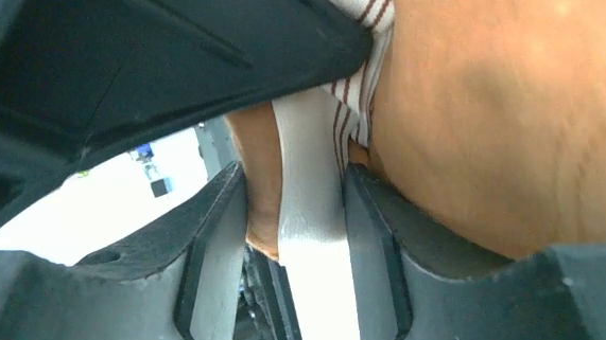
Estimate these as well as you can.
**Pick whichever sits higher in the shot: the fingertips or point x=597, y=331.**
the fingertips

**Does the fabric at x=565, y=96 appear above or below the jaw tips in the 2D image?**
above

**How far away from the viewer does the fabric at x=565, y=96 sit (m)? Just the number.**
0.076

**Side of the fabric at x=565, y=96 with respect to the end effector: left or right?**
right

